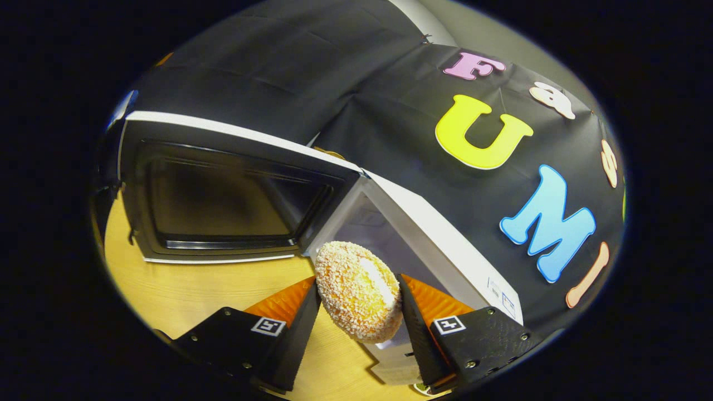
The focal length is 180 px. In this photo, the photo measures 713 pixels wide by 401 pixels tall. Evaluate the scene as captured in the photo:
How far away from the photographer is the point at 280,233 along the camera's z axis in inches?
11.63

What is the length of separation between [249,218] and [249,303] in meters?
0.148

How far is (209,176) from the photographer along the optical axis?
13.1 centimetres

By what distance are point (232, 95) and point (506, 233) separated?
1.392m

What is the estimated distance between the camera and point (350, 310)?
98mm

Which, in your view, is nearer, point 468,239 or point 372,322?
point 372,322

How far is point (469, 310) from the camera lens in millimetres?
72

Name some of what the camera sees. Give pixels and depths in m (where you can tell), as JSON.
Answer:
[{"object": "bun", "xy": [357, 289], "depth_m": 0.108}, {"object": "table", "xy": [183, 289]}, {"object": "microwave", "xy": [445, 245]}]

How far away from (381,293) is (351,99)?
3.163ft

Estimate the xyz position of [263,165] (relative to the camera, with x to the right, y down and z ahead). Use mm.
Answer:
(-100, -48, 167)

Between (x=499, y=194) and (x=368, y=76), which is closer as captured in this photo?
(x=499, y=194)

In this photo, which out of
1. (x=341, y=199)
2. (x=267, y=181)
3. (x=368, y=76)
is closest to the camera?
(x=267, y=181)

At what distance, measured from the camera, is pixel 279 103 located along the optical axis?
0.857 m

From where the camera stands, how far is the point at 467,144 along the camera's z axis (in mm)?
481

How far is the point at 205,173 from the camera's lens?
0.125 meters

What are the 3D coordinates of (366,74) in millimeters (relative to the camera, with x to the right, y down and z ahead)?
(53, -823, 745)

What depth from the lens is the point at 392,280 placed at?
123mm

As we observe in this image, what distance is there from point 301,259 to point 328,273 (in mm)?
251
